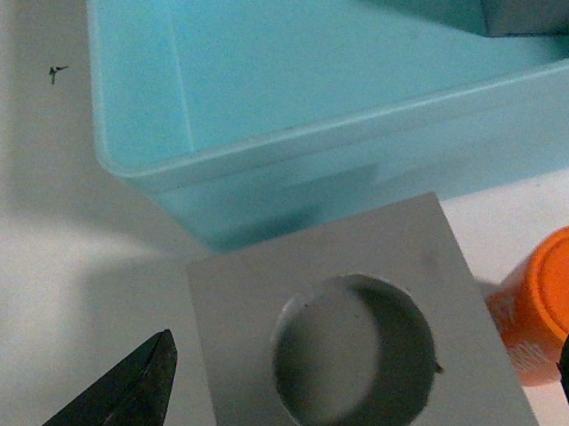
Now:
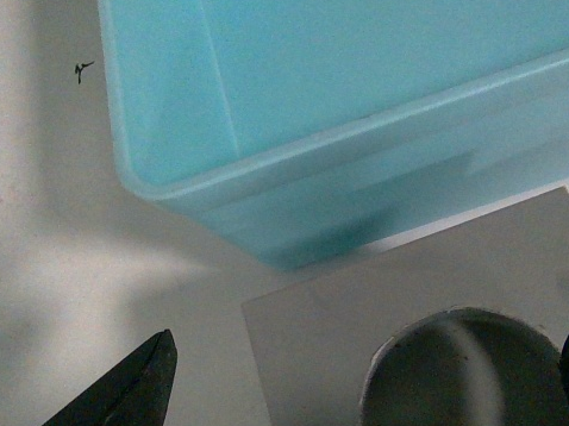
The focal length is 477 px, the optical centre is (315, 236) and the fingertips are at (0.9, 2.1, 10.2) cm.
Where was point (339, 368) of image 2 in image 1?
[258, 314]
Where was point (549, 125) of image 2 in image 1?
[440, 147]
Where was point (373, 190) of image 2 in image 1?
[300, 188]
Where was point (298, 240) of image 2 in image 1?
[238, 227]
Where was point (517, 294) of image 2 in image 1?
[392, 265]
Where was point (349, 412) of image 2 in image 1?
[263, 347]
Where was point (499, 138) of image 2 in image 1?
[399, 154]
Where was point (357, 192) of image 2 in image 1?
[287, 188]
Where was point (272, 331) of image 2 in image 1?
[209, 286]
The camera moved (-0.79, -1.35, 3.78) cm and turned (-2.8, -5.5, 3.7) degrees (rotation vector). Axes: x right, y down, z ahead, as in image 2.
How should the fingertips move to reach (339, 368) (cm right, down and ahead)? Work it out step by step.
Match in image 1: (258, 314)
Lens distortion: small
With the camera's turn undone = (258, 314) rotated by (2.8, 5.5, -3.7) degrees = (309, 292)
Parallax in y = 292 - 368 = -76 px
Pixels from centre = 292 - 236 = 56 px
Depth = (focal length * move down - pixels from centre * move ahead) / parallax = (477 * (-1.35) - 56 * 3.78) / (-76) = (-643.95 - 211.68) / (-76) = -855.63 / (-76) = 11.3 cm
Right of the camera = (x - centre x) * depth / focal length = (339 - 315) * 11.3 / 477 = 0.6 cm
Down from the camera = (y - centre y) * depth / focal length = (368 - 236) * 11.3 / 477 = 3.1 cm
Offset = (right, down, depth) - fingertips = (0.6, 3.1, 11.3) - (0.9, 2.1, 10.2) = (-0.3, 1.0, 1.1) cm
Would the fingertips close on that exact spot? maybe
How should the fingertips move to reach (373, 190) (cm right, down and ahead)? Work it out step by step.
Match in image 1: (300, 188)
Lens distortion: small
With the camera's turn undone = (300, 188) rotated by (2.8, 5.5, -3.7) degrees = (342, 164)
Parallax in x = 342 - 373 = -31 px
Pixels from centre = 342 - 315 = 27 px
Depth = (focal length * move right - pixels from centre * move ahead) / parallax = (477 * (-0.79) - 27 * 3.78) / (-31) = (-376.83 - 102.06) / (-31) = -478.89 / (-31) = 15.4 cm
Right of the camera = (x - centre x) * depth / focal length = (373 - 315) * 15.4 / 477 = 1.9 cm
Down from the camera = (y - centre y) * depth / focal length = (190 - 236) * 15.4 / 477 = -1.5 cm
Offset = (right, down, depth) - fingertips = (1.9, -1.5, 15.4) - (0.9, 2.1, 10.2) = (1.0, -3.6, 5.2) cm
Would the fingertips close on that exact spot? no
